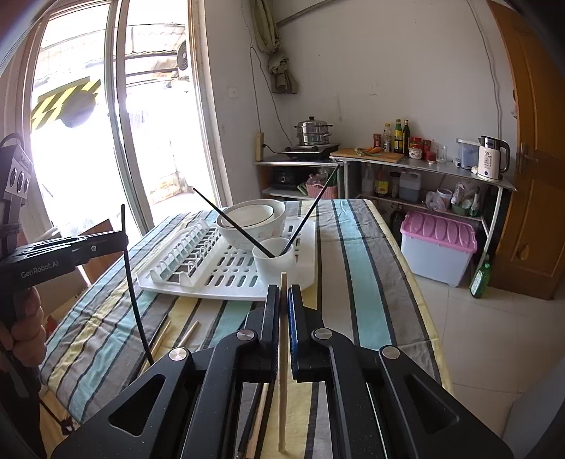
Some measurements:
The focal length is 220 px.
which is nearer, the spot at pixel (209, 110) or the spot at pixel (203, 367)
Reply in plain English.
Answer: The spot at pixel (209, 110) and the spot at pixel (203, 367) differ in depth, and the closer of them is the spot at pixel (203, 367).
which is nearer, the spot at pixel (409, 203) or the spot at pixel (290, 265)
Reply in plain English.
Answer: The spot at pixel (409, 203) and the spot at pixel (290, 265) differ in depth, and the closer of them is the spot at pixel (290, 265).
Between the spot at pixel (399, 171) and the spot at pixel (409, 203), what's the distance in cm? Reply in plain English.
Answer: The real-world distance between the spot at pixel (399, 171) and the spot at pixel (409, 203) is approximately 26 cm.
